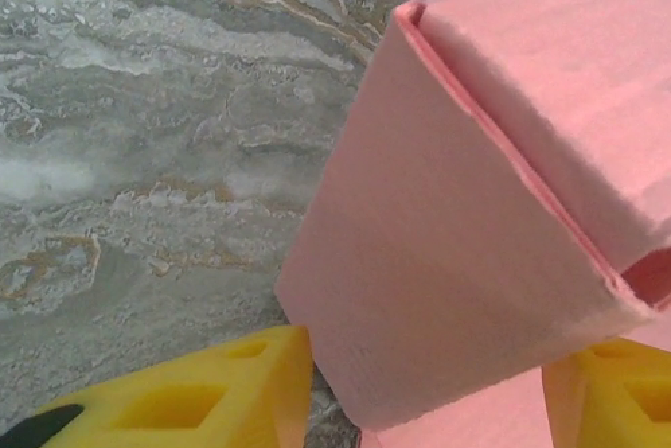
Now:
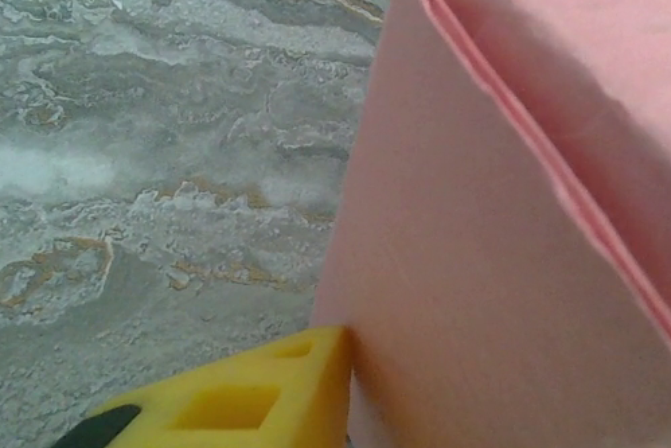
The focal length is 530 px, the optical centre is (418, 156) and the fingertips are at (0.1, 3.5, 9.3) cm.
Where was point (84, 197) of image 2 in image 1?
[68, 200]
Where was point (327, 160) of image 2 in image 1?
[283, 156]
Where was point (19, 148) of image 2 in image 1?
[3, 159]
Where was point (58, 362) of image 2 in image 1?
[61, 343]
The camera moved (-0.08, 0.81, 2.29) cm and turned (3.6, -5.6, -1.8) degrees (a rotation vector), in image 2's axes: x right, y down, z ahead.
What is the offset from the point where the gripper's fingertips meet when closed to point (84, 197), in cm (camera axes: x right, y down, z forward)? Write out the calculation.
Match in image 1: (68, 200)
Lens distortion: small
Without the rotation = (68, 200) rotated by (-3.6, 5.6, 1.8) degrees = (135, 221)
Disparity in x = 135 - 84 = 51 px
Pixels from centre = 135 - 418 = -283 px
Depth = (focal length * move right - pixels from centre * move ahead) / disparity = (530 * (-0.08) - (-283) * 2.29) / 51 = (-42.4 - (-648.07)) / 51 = 605.67 / 51 = 11.9 cm
Right of the camera = (x - centre x) * depth / focal length = (84 - 418) * 11.9 / 530 = -7.5 cm
Down from the camera = (y - centre y) * depth / focal length = (197 - 156) * 11.9 / 530 = 0.9 cm
From the fingertips = (right, down, depth) - fingertips = (-7.5, 0.9, 11.9) - (0.1, 3.5, 9.3) = (-7.6, -2.6, 2.6) cm
Between the fingers? no
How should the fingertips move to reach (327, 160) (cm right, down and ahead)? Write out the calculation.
Match in image 1: (283, 156)
Lens distortion: small
Without the rotation = (283, 156) rotated by (-3.6, 5.6, 1.8) degrees = (336, 186)
Disparity in y = 186 - 160 = 26 px
Pixels from centre = 186 - 156 = 30 px
Depth = (focal length * move down - pixels from centre * move ahead) / disparity = (530 * 0.81 - 30 * 2.29) / 26 = (429.3 - 68.7) / 26 = 360.6 / 26 = 13.9 cm
Right of the camera = (x - centre x) * depth / focal length = (327 - 418) * 13.9 / 530 = -2.4 cm
Down from the camera = (y - centre y) * depth / focal length = (160 - 156) * 13.9 / 530 = 0.1 cm
From the fingertips = (right, down, depth) - fingertips = (-2.4, 0.1, 13.9) - (0.1, 3.5, 9.3) = (-2.5, -3.4, 4.6) cm
Between the fingers? no
